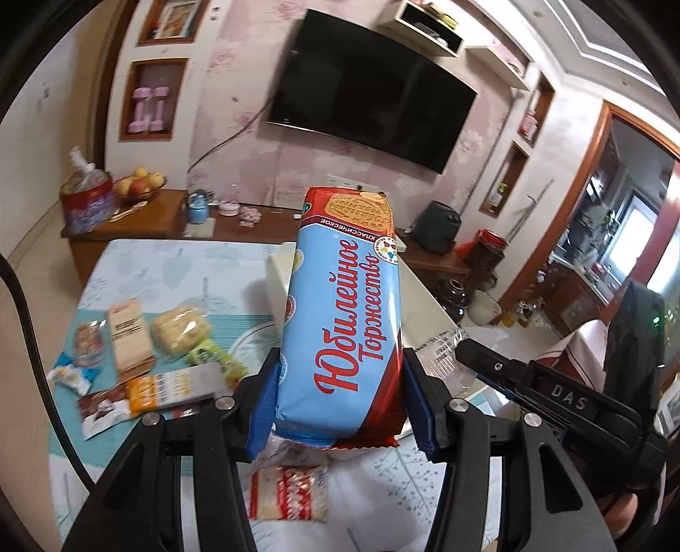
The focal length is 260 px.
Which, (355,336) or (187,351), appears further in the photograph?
(187,351)

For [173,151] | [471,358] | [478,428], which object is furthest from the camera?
[173,151]

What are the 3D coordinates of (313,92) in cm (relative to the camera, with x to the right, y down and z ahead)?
(-11.4, -90.2, 94.9)

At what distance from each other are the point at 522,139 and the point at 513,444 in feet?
7.111

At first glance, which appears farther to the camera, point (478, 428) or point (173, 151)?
point (173, 151)

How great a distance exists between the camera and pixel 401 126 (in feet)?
3.868

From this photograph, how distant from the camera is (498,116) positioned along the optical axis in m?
1.279

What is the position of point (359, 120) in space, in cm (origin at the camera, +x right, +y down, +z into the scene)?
(10.5, -83.8, 110.9)

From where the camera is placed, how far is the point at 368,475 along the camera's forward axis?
0.246 metres

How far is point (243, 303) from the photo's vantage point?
392 mm

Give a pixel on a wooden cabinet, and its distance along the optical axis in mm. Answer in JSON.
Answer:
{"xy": [127, 225], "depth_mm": 687}

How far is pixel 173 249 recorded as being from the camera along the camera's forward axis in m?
0.428

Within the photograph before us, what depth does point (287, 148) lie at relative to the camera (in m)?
1.166

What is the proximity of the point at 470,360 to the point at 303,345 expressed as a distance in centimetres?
11.5

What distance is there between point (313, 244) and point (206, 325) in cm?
25.3

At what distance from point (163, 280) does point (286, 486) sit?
0.357 m

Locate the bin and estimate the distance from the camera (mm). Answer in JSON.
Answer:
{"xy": [278, 271], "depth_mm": 338}

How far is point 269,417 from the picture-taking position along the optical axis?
0.084m

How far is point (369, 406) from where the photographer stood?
9.8 cm
